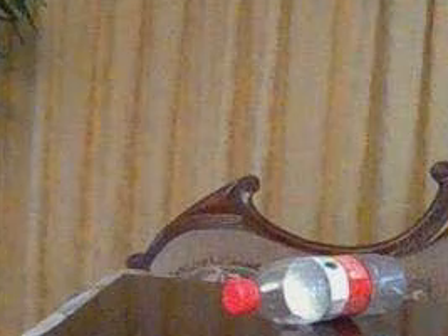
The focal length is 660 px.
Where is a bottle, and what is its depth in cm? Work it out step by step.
Location: (299, 288)
Opposite edges: (312, 255), (314, 321)
Apparent size = sqrt((314 - 312)**2 + (321 - 255)**2) = 66 px
Real size ~ 6.2 cm
Distance from the camera = focal length * real size / apparent size = 660 * 6.2 / 66 = 62.0 cm
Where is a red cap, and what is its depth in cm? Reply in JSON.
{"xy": [239, 291], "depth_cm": 57.5}
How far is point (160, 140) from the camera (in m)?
2.53
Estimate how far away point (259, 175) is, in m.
2.42
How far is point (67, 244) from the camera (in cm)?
259.0
